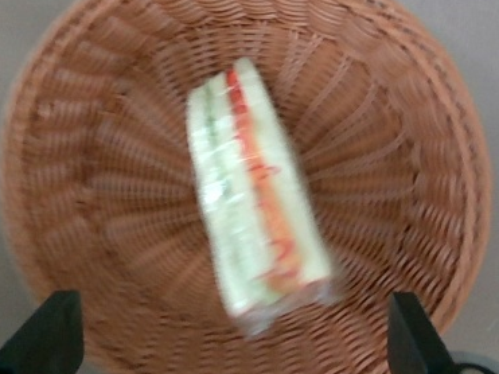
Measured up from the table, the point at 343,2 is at 54 mm.
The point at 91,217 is 17 mm above the table.
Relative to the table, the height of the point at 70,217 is 26 mm.
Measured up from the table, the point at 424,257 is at 32 mm.
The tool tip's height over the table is 197 mm.
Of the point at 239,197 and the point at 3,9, the point at 3,9 is lower.
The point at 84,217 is 20 mm above the table.
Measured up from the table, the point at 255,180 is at 93 mm.
